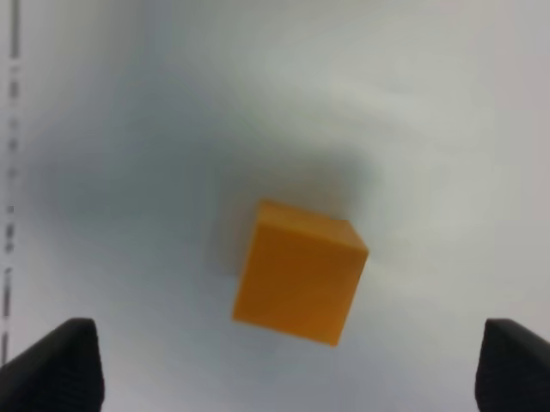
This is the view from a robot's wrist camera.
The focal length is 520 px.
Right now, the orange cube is 6.3 centimetres from the gripper tips.
